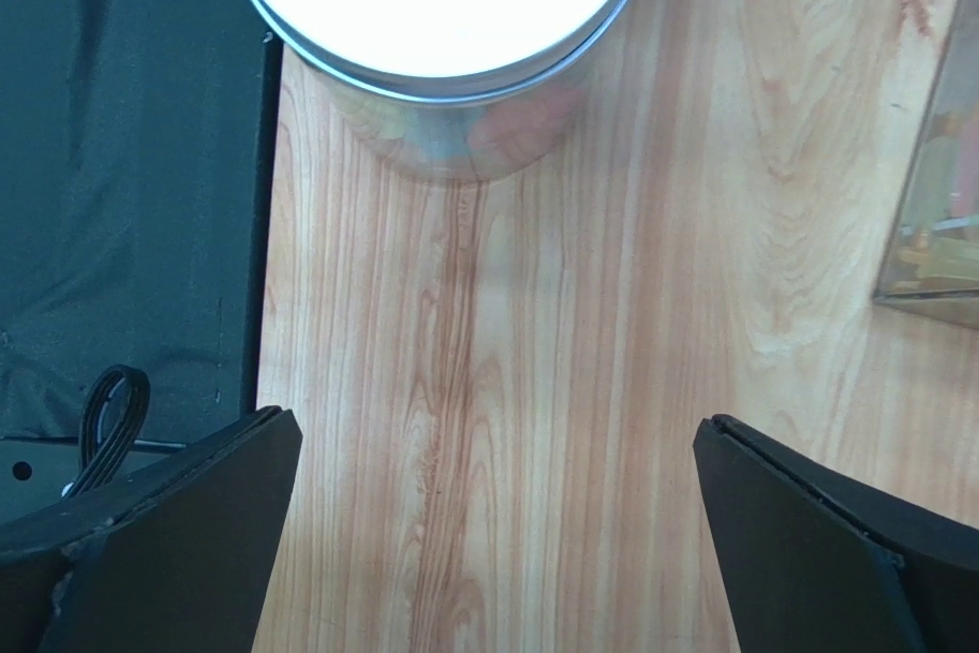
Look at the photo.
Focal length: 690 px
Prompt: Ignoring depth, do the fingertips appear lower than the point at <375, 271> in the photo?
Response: Yes.

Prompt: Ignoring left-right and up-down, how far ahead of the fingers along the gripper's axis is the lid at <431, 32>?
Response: I'd say 28 millimeters.

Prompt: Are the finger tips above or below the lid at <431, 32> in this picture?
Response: In the picture, the finger tips are below the lid at <431, 32>.

